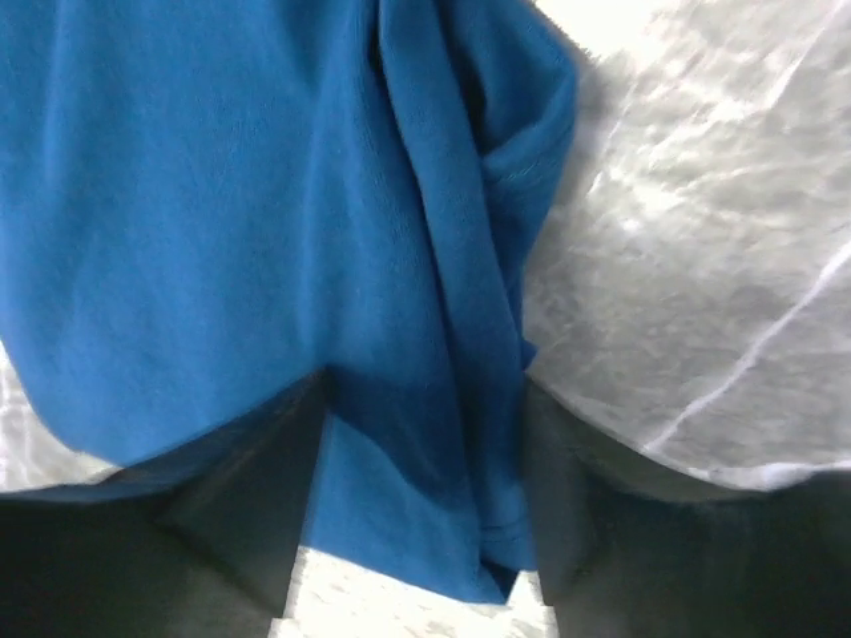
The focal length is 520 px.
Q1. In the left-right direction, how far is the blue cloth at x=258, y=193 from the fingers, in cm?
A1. 4.3 centimeters to the left.

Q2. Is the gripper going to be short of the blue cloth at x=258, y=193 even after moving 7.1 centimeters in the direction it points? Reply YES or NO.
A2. NO.

